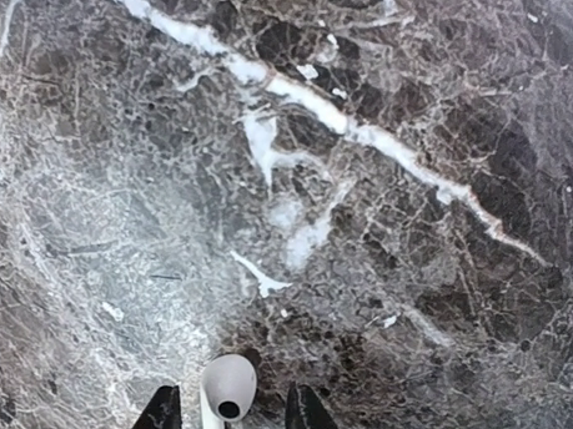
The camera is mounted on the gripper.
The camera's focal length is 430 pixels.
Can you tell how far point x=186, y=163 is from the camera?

11.4cm

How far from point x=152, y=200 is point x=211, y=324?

3.9cm

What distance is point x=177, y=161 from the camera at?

11.5cm

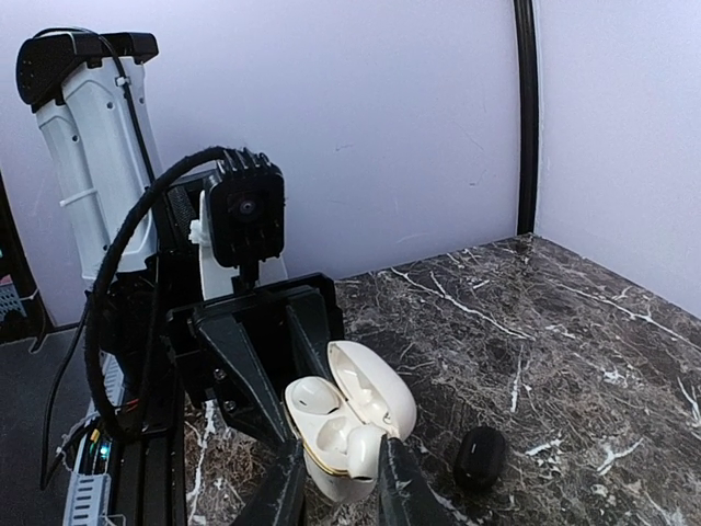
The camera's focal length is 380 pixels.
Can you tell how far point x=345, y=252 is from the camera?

68.1cm

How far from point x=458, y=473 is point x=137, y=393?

35.0cm

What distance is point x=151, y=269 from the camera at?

27.5cm

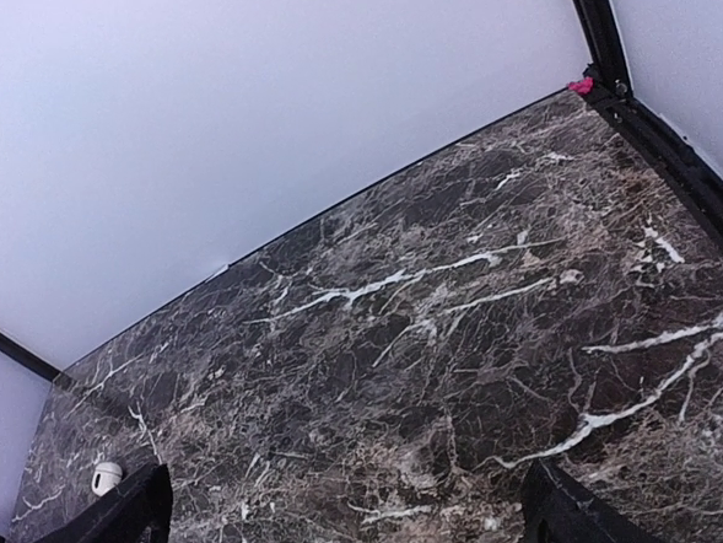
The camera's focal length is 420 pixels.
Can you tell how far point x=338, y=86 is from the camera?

41.6cm

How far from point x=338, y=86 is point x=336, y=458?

35.6cm

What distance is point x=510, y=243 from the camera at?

31.4cm

